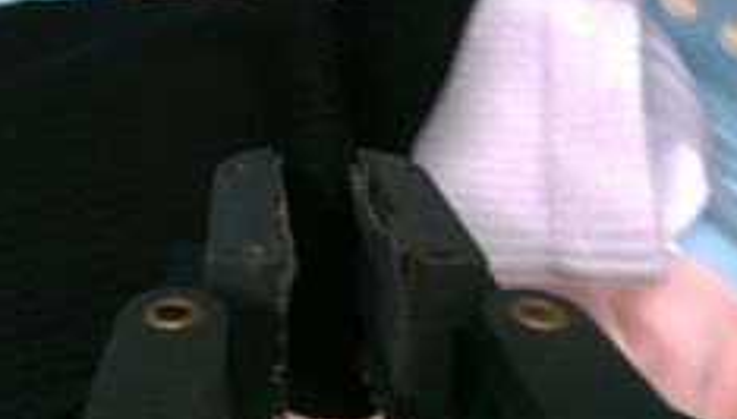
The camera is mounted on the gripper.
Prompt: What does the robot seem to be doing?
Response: It seems to be reaching in to pick up a piece of fabric.

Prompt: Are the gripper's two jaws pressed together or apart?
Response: Slightly apart

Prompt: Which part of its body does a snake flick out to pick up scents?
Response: A snake flicks out its forked tongue to pick up scents.

Prompt: For this image, determine the depth of the spot at pixel (562, 149). In centimetres, please. Number only.
Response: 14.6

Prompt: What's the range from the camera to the spot at pixel (61, 165) (centimetres)? Number only.
Response: 13.6

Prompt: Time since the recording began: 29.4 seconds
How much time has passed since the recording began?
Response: 29.4 seconds have passed since the recording began.

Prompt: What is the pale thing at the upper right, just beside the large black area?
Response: It is a piece of white or pale lilac ribbed fabric.

